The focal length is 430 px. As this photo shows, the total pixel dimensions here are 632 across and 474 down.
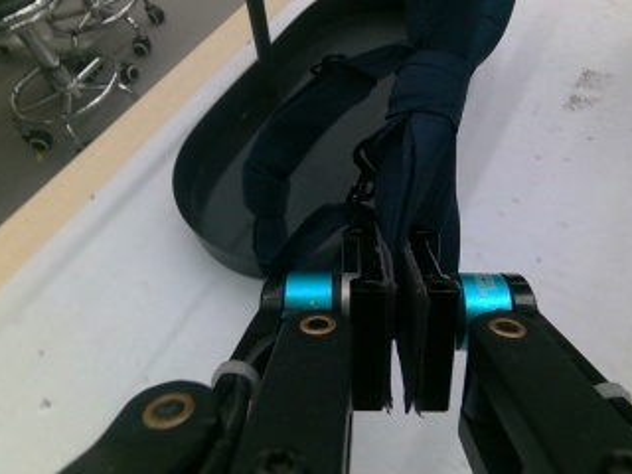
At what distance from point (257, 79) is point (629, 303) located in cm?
29.6

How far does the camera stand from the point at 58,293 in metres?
0.292

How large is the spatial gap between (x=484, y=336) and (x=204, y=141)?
281mm

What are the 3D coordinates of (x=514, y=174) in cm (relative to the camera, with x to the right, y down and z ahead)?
(13.5, -4.2, 28.3)

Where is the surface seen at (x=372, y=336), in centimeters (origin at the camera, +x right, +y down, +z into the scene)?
(1.1, 1.9, 8.3)

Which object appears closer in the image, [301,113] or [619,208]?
[301,113]

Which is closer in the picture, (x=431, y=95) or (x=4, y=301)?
(x=431, y=95)

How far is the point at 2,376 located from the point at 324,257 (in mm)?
235

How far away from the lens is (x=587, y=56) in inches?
13.02

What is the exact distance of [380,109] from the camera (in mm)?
332

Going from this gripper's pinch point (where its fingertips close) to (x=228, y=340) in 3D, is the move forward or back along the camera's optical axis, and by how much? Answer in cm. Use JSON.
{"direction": "forward", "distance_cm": 14.3}

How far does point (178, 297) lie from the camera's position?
27.5 cm

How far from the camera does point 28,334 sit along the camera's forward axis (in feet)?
0.915

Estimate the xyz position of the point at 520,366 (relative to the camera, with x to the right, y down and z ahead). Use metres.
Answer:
(0.030, 0.019, 0.060)

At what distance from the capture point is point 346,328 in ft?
0.234

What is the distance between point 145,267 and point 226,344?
0.083 m

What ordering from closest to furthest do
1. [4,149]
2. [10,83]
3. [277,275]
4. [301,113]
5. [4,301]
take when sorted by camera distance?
[277,275]
[301,113]
[4,301]
[4,149]
[10,83]

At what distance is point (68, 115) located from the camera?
1.212 meters

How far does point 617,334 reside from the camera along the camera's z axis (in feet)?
0.719

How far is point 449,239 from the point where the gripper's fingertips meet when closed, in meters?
0.036

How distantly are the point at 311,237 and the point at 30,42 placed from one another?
4.510 ft

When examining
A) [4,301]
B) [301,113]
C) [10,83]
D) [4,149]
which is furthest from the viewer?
[10,83]

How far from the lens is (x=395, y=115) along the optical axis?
11.2 cm

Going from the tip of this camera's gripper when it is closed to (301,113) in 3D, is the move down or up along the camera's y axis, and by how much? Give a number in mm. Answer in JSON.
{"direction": "up", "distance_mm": 46}

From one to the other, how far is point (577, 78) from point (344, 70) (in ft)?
0.974

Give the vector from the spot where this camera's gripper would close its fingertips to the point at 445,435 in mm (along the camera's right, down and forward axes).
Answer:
(47, 92, 97)

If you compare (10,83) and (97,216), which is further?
(10,83)
